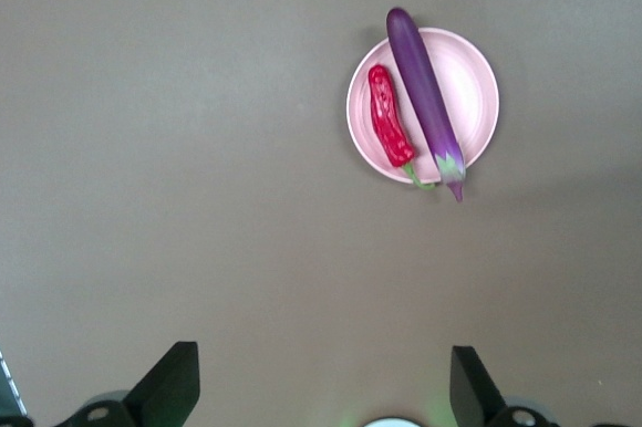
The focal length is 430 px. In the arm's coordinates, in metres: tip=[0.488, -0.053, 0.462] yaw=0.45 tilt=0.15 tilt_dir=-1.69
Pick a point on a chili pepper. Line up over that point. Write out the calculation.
Chili pepper: pixel (399, 149)
Where the gripper would land: (371, 183)
Gap right in the picture ≈ 0.039 m
Gap up in the picture ≈ 0.051 m
Picture right, in the arm's axes = (cos(yaw), sin(yaw)) = (cos(0.45), sin(0.45)) = (0.900, 0.435)
Picture up, in the arm's axes = (-sin(yaw), cos(yaw)) = (-0.435, 0.900)
Move = gap right × picture right + gap up × picture up = 0.039 × (0.900, 0.435) + 0.051 × (-0.435, 0.900) = (0.013, 0.063) m
Goal = tip + move = (0.488, -0.053) + (0.013, 0.063) = (0.501, 0.010) m
Length of the move = √(0.013² + 0.063²) = 0.064 m
Lined up before moving (within 0.02 m)? 0.064 ≥ 0.02, so no
